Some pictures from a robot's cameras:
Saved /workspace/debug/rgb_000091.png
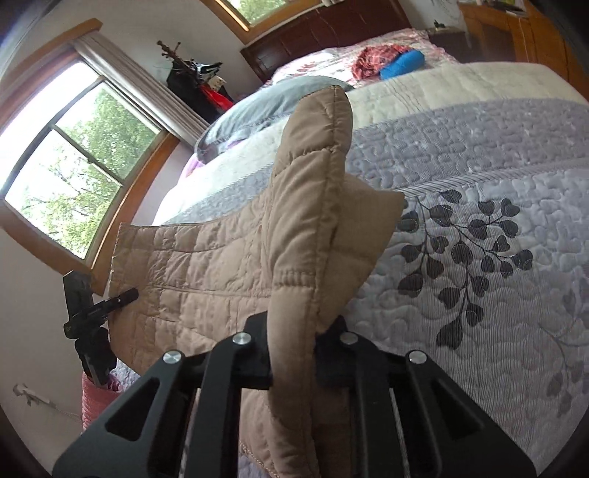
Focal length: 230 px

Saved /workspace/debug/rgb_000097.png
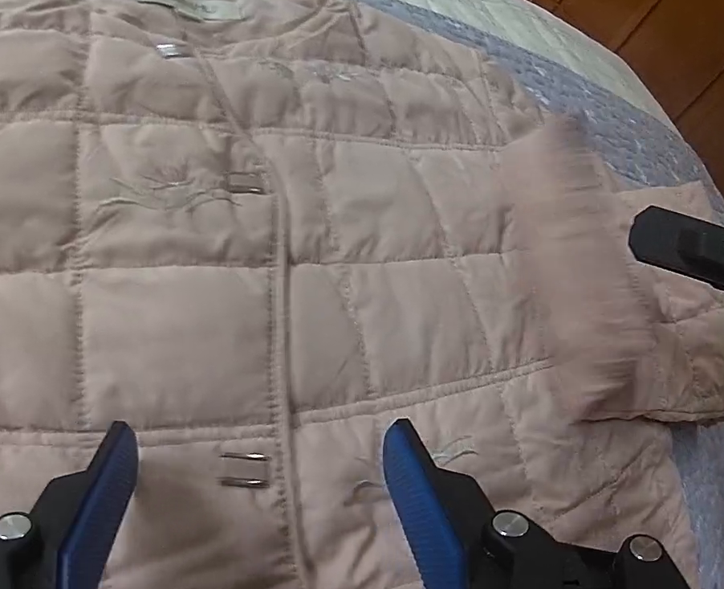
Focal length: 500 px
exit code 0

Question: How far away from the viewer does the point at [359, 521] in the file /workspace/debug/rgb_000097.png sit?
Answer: Approximately 14.1 centimeters

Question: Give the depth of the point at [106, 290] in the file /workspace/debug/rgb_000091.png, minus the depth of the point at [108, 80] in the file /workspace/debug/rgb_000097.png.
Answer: 90.8 centimeters

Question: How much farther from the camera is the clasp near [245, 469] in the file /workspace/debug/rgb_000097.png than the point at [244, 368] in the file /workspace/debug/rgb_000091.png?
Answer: 6.6 centimeters

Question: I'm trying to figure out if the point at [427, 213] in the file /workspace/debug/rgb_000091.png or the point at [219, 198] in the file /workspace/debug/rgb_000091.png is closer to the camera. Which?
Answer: The point at [427, 213] in the file /workspace/debug/rgb_000091.png

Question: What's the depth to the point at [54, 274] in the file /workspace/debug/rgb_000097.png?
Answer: Approximately 13.1 centimeters

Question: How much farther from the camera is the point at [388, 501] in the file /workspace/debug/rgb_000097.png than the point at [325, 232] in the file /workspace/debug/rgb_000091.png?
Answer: 6.3 centimeters

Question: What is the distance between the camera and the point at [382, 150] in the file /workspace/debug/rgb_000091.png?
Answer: Approximately 29.0 centimeters

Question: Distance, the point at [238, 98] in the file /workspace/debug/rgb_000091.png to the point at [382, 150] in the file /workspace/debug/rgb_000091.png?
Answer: Approximately 261.4 centimeters

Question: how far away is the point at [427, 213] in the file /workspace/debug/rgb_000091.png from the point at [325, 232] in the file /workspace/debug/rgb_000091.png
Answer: Approximately 18.4 centimeters

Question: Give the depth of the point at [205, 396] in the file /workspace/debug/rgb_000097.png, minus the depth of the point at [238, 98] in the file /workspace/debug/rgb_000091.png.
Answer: -209.3 centimeters

